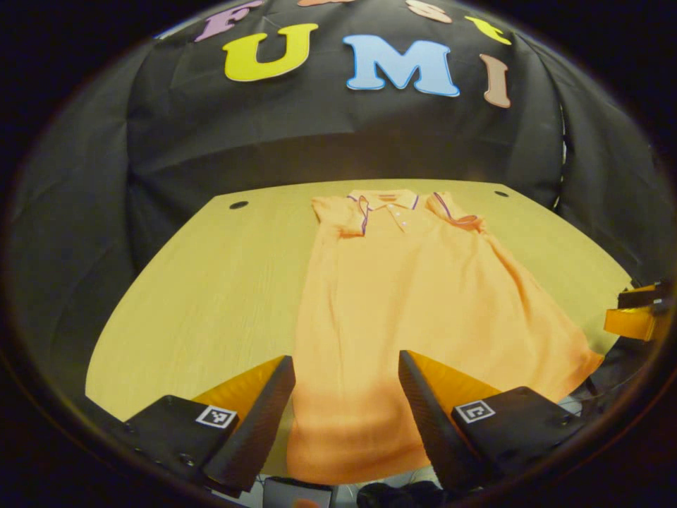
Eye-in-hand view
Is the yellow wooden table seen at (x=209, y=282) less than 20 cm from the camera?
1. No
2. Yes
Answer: 1. No
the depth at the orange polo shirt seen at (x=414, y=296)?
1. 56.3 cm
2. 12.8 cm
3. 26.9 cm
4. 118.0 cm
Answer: 3. 26.9 cm
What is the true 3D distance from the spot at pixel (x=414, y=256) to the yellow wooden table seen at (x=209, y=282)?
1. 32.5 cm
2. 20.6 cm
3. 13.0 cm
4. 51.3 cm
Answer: 1. 32.5 cm
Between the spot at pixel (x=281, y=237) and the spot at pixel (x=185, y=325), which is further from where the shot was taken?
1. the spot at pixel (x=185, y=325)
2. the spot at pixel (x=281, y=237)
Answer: 2. the spot at pixel (x=281, y=237)
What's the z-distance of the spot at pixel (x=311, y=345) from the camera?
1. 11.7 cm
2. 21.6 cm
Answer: 2. 21.6 cm
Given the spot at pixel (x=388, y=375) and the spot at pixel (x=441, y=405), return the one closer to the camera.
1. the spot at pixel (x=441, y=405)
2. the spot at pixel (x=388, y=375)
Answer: 1. the spot at pixel (x=441, y=405)
